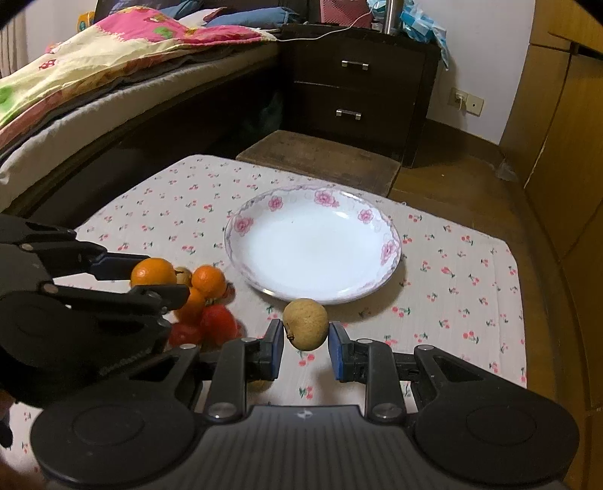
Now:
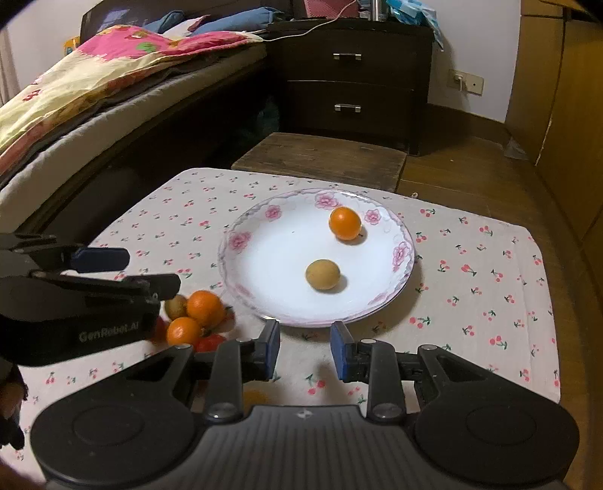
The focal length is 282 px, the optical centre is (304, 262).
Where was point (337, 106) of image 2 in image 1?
[339, 112]
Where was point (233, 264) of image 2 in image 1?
[237, 245]
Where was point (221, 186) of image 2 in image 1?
[225, 174]
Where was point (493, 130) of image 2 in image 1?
[487, 151]
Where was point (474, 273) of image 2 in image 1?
[452, 275]
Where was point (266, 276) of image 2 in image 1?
[266, 259]
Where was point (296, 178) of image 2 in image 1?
[296, 175]
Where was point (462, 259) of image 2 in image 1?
[443, 262]
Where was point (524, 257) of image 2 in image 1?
[500, 267]
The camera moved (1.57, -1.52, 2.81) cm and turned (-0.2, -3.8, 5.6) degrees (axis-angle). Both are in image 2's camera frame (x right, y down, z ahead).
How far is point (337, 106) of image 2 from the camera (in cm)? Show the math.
Same point in image 1: (339, 112)
Lens distortion: too large to triangulate
Depth: about 89.3 cm
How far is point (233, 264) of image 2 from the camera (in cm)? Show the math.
Same point in image 1: (237, 245)
Lens distortion: small
Without the rotation = (237, 245) rotated by (0.2, 3.8, -5.6) degrees = (255, 250)
Shift in x = 255 - 233 = 22 px
Pixels from centre = 255 - 304 = -49 px
Depth = (focal length * move right - pixels from centre * move ahead) / shift = (282 * 1.57 - (-49) * 2.81) / 22 = (442.74 - (-137.69)) / 22 = 580.43 / 22 = 26.4 cm
